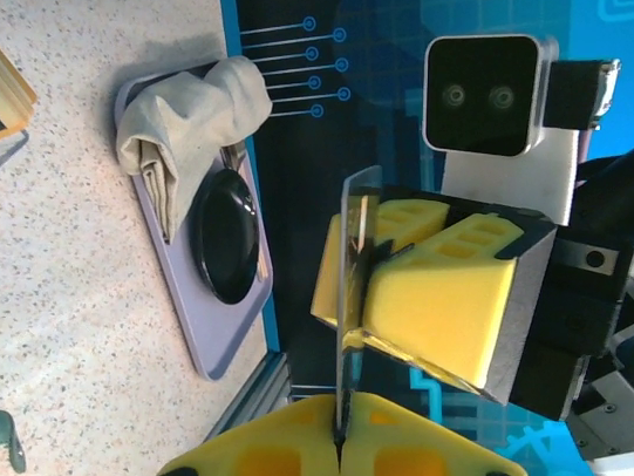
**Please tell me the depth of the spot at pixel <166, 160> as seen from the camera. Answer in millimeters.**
The depth is 350 millimeters.

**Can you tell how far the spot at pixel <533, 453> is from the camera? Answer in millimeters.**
Estimated at 642 millimeters.

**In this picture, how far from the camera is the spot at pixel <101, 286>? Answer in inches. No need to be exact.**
14 inches from the camera.

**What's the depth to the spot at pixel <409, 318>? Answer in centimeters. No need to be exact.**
11 centimeters, roughly.

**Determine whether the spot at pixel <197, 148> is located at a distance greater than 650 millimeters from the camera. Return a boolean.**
False

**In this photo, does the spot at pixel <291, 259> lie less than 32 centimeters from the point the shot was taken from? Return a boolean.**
False

